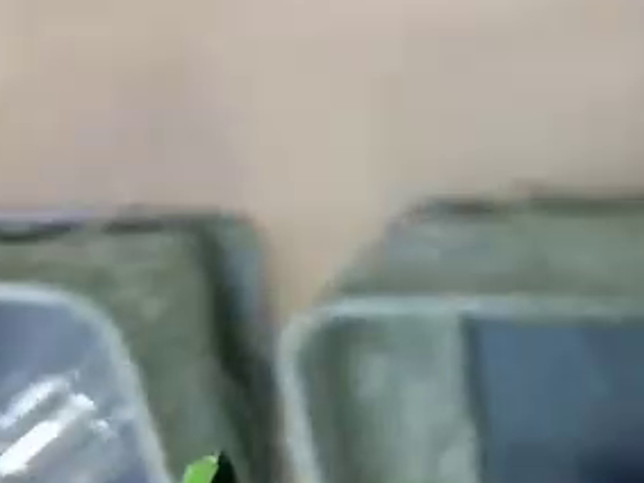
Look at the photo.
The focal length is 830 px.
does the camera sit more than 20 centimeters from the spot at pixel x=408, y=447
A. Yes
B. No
A. Yes
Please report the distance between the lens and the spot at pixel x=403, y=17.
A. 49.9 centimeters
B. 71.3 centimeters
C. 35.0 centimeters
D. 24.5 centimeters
C. 35.0 centimeters
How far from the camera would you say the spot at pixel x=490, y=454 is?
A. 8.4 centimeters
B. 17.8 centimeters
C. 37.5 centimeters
C. 37.5 centimeters
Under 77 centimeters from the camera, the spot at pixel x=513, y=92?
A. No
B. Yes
B. Yes
